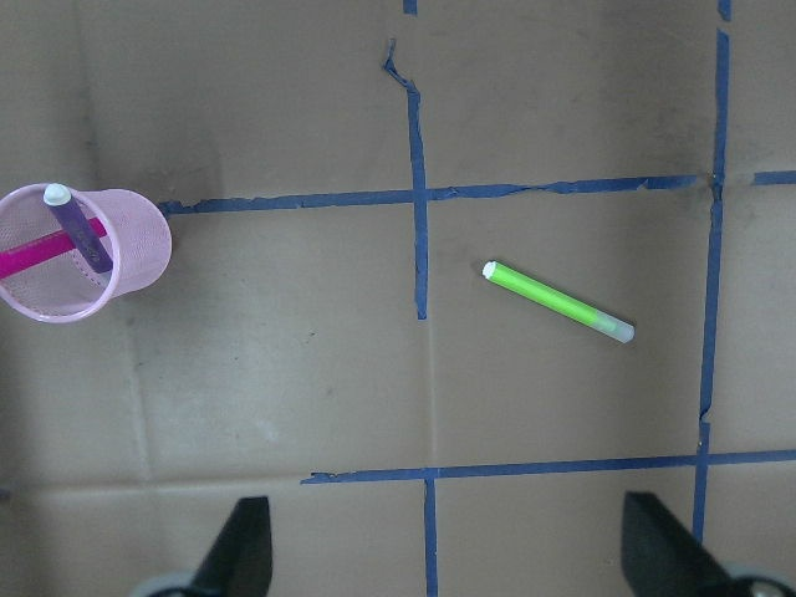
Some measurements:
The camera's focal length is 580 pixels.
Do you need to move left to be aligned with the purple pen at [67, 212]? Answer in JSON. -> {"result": true}
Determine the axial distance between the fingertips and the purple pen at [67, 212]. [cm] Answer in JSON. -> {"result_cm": 20.2}
